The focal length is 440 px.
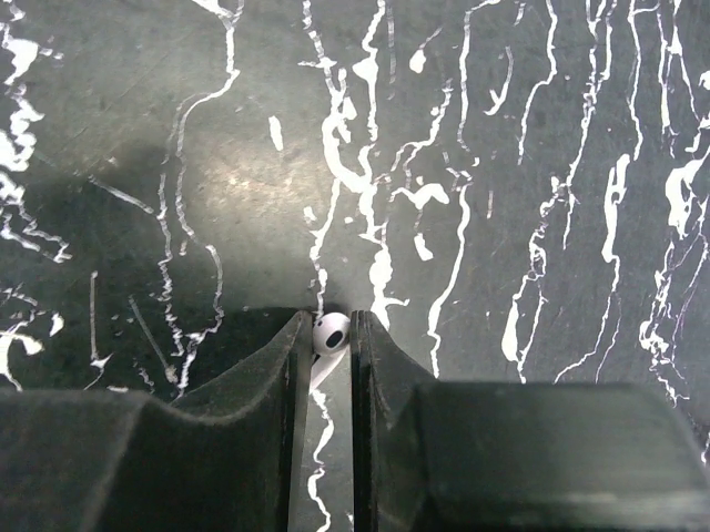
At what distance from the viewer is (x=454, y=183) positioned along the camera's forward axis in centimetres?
17.1

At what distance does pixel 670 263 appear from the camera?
23.9 centimetres

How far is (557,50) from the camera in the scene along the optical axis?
0.599 feet

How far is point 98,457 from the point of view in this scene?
0.099 ft

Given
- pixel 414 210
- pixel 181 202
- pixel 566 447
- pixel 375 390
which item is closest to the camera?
pixel 566 447

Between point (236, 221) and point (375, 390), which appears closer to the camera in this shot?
point (375, 390)

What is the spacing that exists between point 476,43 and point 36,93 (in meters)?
0.15

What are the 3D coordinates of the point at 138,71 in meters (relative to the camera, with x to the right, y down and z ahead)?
(-0.061, -0.056, 0.121)

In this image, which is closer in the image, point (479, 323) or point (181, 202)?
point (181, 202)

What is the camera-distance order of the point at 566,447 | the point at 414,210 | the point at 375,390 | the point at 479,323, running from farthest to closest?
the point at 479,323, the point at 414,210, the point at 375,390, the point at 566,447

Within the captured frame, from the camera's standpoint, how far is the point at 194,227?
134mm

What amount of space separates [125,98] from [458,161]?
0.12 metres

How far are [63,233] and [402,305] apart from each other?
114 millimetres

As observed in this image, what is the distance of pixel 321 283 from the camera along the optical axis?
15.5 cm

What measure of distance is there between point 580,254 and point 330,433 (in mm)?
143

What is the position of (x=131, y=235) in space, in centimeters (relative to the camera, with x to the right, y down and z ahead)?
(-6.6, -1.0, 12.7)

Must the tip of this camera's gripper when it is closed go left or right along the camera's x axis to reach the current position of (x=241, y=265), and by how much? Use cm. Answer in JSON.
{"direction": "left", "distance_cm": 2.9}

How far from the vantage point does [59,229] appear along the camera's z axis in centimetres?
12.0

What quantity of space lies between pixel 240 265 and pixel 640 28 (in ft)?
0.70

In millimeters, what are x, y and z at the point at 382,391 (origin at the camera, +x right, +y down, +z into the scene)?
(5, 22, 78)

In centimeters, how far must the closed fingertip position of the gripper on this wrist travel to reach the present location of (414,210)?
5.2

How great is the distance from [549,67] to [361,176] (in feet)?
0.33

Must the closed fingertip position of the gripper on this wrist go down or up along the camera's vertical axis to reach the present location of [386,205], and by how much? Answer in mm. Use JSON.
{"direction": "up", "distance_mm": 40}

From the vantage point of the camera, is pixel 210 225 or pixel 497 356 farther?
pixel 497 356

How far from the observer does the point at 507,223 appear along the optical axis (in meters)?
0.19

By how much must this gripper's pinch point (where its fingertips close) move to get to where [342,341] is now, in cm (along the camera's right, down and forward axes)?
(0.3, 0.9, 0.8)

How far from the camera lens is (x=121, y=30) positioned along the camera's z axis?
0.388 feet
